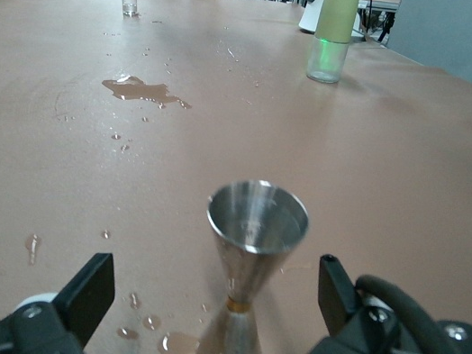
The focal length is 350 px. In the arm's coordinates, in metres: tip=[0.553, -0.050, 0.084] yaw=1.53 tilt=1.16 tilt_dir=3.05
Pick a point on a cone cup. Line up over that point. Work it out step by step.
Cone cup: pixel (257, 232)
Spot straight below the gripper: (216, 273)
Gap right in the image ≈ 0.019 m
Gap up in the image ≈ 0.021 m
Image right, in the arm's axes = (cos(yaw), sin(yaw)) = (cos(1.53), sin(1.53)) = (0.041, 0.999)
Image up, in the arm's axes = (-sin(yaw), cos(yaw)) = (-0.999, 0.041)
Move = gap right × image right + gap up × image up = 0.019 × (0.041, 0.999) + 0.021 × (-0.999, 0.041) = (-0.020, 0.020) m
Goal = tip + move = (0.553, -0.050) + (-0.020, 0.020) = (0.533, -0.030) m
Distance to move = √((-0.020)² + 0.020²) = 0.028 m
Lined up before the move (within 0.02 m)? 0.028 ≥ 0.02, so no
